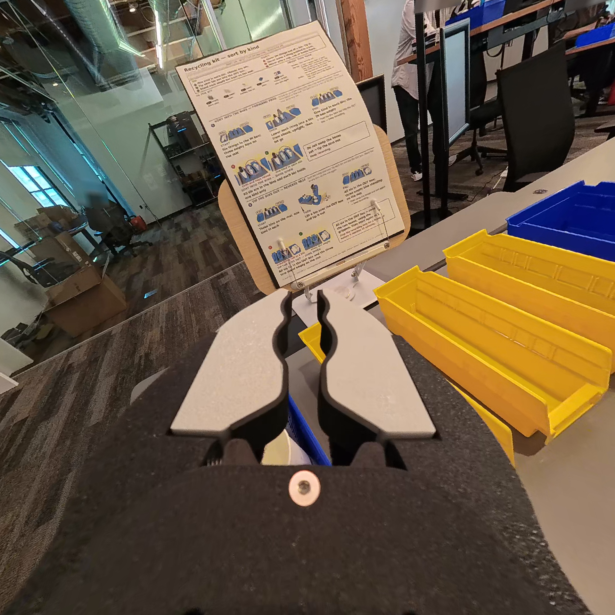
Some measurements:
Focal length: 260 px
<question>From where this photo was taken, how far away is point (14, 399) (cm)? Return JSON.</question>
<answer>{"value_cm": 216.9}</answer>
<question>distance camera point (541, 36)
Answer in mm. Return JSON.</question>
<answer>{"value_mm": 4174}</answer>
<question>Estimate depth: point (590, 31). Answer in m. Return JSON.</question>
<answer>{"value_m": 2.704}</answer>
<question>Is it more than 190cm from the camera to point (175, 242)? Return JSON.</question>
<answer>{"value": true}</answer>
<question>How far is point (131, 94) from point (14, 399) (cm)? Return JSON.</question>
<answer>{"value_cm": 559.3}</answer>
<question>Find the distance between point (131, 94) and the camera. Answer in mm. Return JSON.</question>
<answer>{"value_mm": 4879}</answer>
